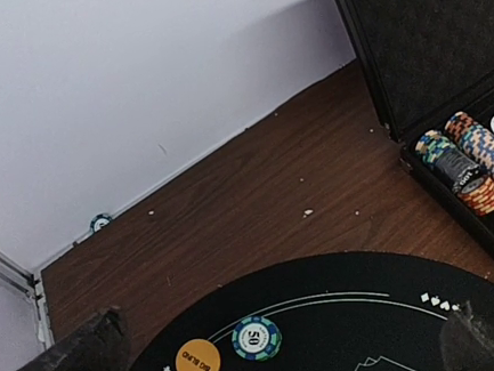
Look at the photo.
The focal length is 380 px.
- According to the camera on the gripper, do we move up or down to point at the orange disc seen at (197,356)? Use a full sentence.
- To face the orange disc seen at (197,356) head-on, the arm should shift in its camera frame down.
- how far left-right is the orange disc seen at (197,356) relative to the hand
Use a full sentence.
- The lateral move that lines the hand up with the orange disc seen at (197,356) is 0.086 m left.
